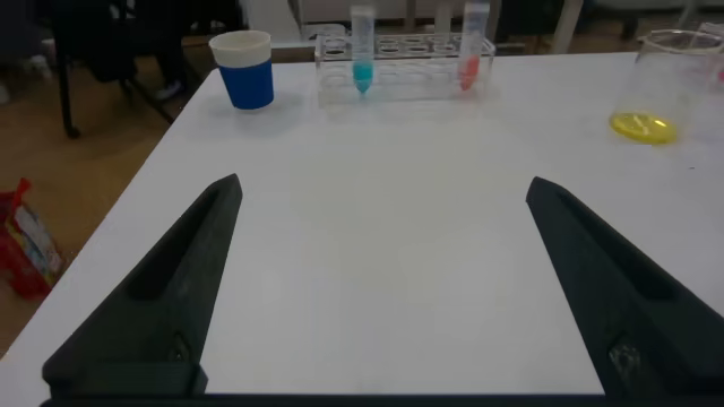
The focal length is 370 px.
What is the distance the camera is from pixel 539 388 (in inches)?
8.89

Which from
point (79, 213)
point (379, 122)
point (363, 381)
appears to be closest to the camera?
point (363, 381)

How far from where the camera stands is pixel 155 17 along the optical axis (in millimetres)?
1925

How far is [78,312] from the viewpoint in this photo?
0.904ft

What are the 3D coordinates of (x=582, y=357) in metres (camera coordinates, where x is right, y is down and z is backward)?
(0.149, 0.103, -0.239)

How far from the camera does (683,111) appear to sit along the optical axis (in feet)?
1.285

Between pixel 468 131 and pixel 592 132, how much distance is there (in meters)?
0.152

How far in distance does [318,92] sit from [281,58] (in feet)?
5.552

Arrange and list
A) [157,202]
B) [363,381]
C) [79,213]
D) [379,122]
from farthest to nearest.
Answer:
[79,213] > [379,122] > [157,202] > [363,381]

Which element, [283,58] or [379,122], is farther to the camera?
[283,58]

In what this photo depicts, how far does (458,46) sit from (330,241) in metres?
0.358

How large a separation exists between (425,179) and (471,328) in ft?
0.566

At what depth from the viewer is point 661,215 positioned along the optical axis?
1.110ft

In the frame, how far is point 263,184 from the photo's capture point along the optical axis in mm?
387

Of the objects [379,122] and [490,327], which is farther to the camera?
[379,122]

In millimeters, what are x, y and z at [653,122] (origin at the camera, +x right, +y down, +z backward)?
(337, -91, -409)

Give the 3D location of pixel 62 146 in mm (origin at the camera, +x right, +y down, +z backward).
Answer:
(-1477, -283, -1821)

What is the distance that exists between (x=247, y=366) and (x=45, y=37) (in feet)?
10.590

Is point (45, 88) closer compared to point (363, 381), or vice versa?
point (363, 381)

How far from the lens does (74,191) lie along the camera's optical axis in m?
1.549

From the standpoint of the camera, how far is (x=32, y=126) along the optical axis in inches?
78.38

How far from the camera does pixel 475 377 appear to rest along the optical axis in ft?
0.762

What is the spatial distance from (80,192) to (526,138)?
176.5cm
